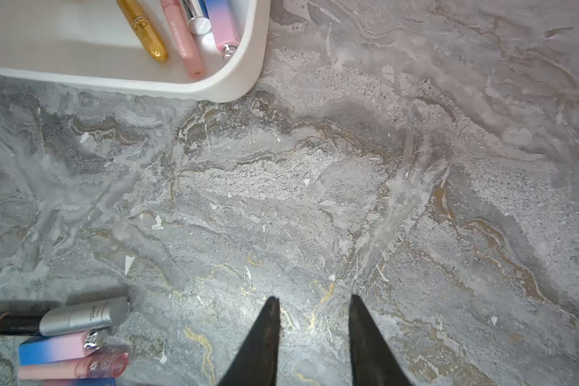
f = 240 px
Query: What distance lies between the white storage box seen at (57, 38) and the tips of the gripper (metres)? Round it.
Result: 0.38
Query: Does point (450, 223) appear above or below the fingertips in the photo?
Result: above
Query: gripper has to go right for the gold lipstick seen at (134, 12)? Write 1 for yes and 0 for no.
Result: 0
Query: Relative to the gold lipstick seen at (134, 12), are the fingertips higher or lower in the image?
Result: lower
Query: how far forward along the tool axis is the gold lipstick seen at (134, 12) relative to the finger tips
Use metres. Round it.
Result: 0.21
